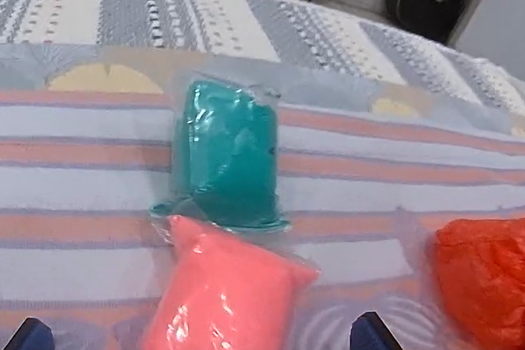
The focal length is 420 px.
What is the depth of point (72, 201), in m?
0.151
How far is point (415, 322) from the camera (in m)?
0.157
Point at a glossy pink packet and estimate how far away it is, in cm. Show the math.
Position in the image: (225, 325)
Opposite edges: (160, 299), (284, 345)
Span in pixels = sqrt((284 - 160)**2 + (345 - 299)**2) = 132 px
Physical span ~ 3.8 cm
Distance from the camera = focal length * physical span / span in pixels = 420 * 3.8 / 132 = 12.1 cm
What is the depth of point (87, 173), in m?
0.161
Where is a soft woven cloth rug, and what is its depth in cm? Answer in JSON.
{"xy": [0, 195], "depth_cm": 14.4}
